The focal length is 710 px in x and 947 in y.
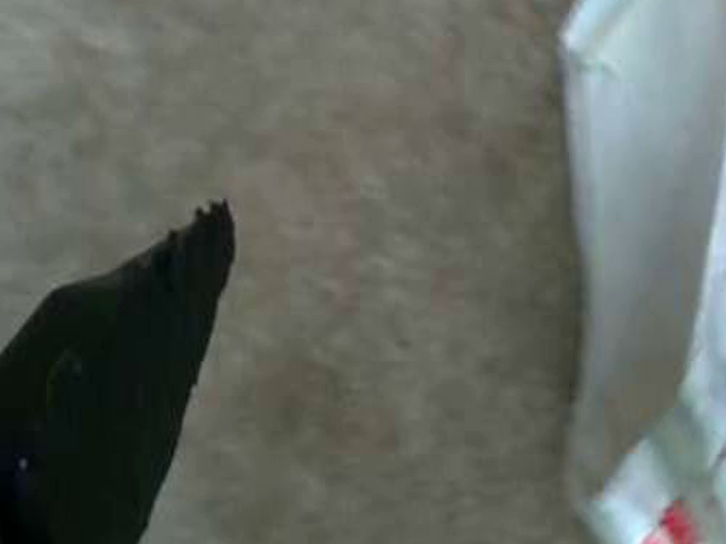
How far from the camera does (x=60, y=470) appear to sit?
0.081 meters

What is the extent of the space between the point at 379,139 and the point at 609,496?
88mm

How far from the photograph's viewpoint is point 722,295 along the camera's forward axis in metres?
0.093

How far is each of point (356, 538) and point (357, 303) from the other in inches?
1.65

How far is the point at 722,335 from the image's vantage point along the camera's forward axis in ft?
0.307

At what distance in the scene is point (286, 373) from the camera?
179mm

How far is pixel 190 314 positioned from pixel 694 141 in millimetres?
83

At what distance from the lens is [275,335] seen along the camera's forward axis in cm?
18.1

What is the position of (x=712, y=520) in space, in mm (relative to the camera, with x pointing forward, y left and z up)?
(103, -54, -29)

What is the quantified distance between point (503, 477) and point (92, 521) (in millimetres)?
100

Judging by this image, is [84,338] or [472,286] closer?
[84,338]

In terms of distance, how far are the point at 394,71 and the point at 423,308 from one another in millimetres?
46

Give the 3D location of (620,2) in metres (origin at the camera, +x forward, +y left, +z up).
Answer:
(0.138, -0.053, 0.042)

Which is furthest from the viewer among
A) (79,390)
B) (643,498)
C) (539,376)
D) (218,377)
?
(218,377)

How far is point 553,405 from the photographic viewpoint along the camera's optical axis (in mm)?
160

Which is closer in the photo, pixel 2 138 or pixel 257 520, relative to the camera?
pixel 257 520

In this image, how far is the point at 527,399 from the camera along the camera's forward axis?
0.162 m

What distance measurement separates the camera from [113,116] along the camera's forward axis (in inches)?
7.76

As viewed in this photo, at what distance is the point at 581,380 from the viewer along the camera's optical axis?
0.157 metres

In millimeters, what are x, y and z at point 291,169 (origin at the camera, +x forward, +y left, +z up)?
(183, 17, 20)

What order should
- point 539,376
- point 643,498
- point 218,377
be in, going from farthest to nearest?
1. point 218,377
2. point 539,376
3. point 643,498

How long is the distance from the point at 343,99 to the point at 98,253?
0.235ft

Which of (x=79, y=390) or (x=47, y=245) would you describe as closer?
(x=79, y=390)
